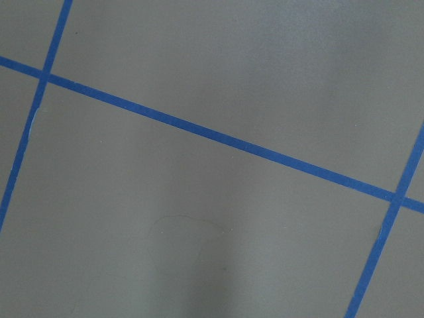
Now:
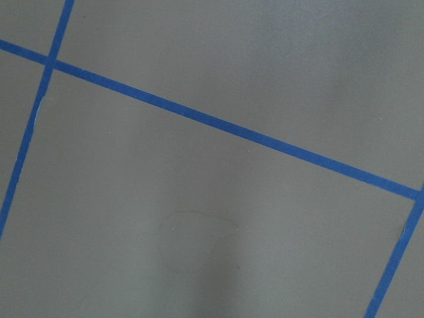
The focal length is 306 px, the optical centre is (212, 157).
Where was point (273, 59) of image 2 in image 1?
[255, 72]
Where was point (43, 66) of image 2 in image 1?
[37, 80]
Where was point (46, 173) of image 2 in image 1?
[41, 181]
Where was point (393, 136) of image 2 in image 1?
[368, 142]
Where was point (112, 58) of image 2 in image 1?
[104, 72]
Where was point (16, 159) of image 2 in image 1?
[12, 169]
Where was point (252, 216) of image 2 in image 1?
[238, 220]
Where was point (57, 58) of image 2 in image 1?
[51, 72]
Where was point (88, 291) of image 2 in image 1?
[81, 295]
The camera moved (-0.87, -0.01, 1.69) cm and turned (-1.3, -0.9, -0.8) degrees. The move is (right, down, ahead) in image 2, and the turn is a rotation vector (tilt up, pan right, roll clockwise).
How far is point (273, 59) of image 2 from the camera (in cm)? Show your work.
Same point in image 1: (255, 72)
Lens distortion: small
Corrected for the turn = (255, 72) rotated by (1.3, 0.9, 0.8) degrees = (261, 65)
Shift in x = 261 − 273 = -12 px
Pixels from centre = 261 − 212 = 49 px
Depth = (focal length × move right − pixels from centre × move ahead) ÷ shift = (306 × (-0.87) − 49 × 1.69) ÷ (-12) = (-266.22 − 82.81) ÷ (-12) = -349.03 ÷ (-12) = 29.1 cm
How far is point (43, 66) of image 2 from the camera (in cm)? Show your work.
Same point in image 1: (37, 80)
Lens distortion: small
Corrected for the turn = (37, 80) rotated by (1.3, 0.9, 0.8) degrees = (43, 71)
Shift in y = 71 − 66 = 5 px, too small to triangulate
Estimated depth ≈ 32.8 cm
